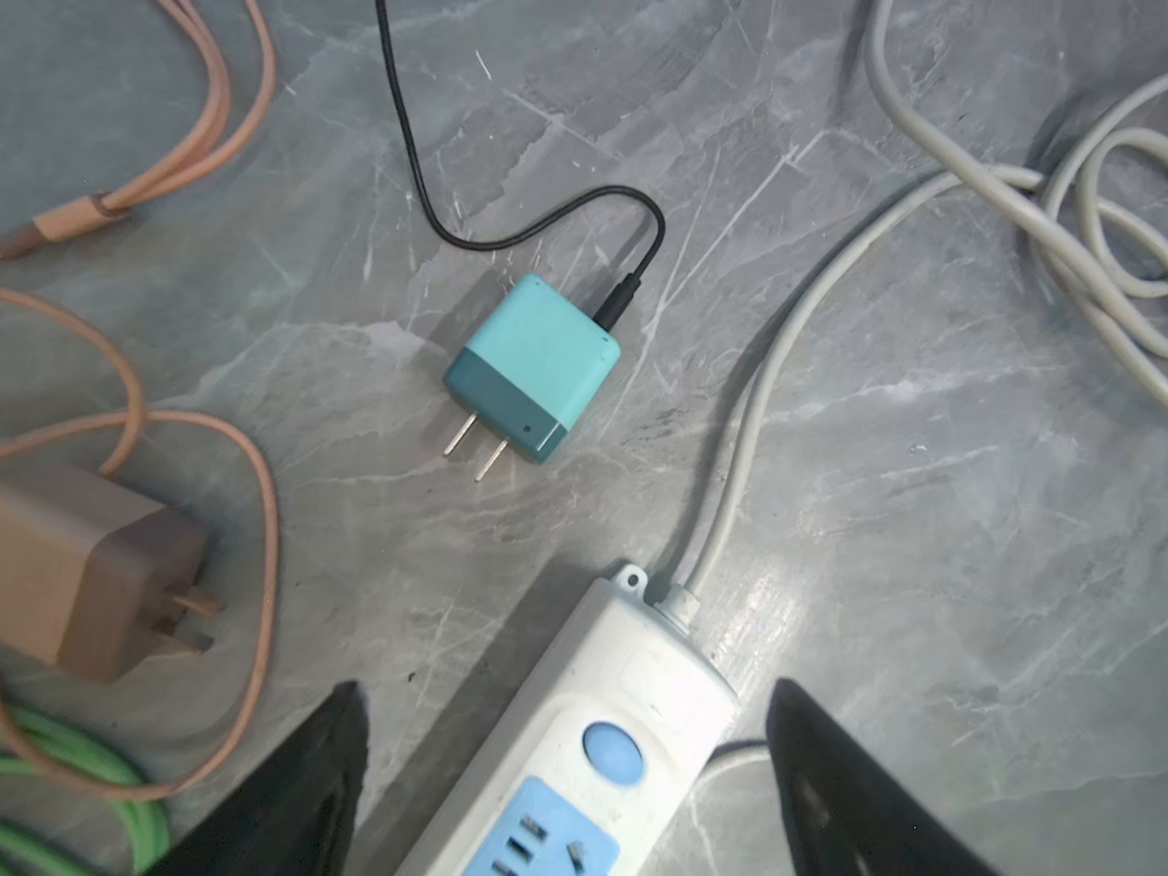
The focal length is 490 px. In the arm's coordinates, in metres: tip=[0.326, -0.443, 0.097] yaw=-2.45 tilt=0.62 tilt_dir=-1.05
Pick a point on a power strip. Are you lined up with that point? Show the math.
Power strip: pixel (643, 659)
Where the gripper would land if it went straight down: (546, 617)
Gap right in the picture ~ 0.027 m
Gap up in the picture ~ -0.007 m
Picture right, in the arm's axes = (cos(yaw), sin(yaw)) = (cos(-2.45), sin(-2.45)) = (-0.770, -0.638)
Picture up, in the arm's axes = (-sin(yaw), cos(yaw)) = (0.638, -0.770)
Move = gap right * picture right + gap up * picture up = 0.027 * (-0.770, -0.638) + (-0.007) * (0.638, -0.770) = (-0.025, -0.012) m
Goal = tip + move = (0.326, -0.443) + (-0.025, -0.012) = (0.301, -0.455) m
Distance to move = sqrt((-0.025)**2 + (-0.012)**2) = 0.028 m
Lined up (within 0.02 m)? 0.028 >= 0.02, so no
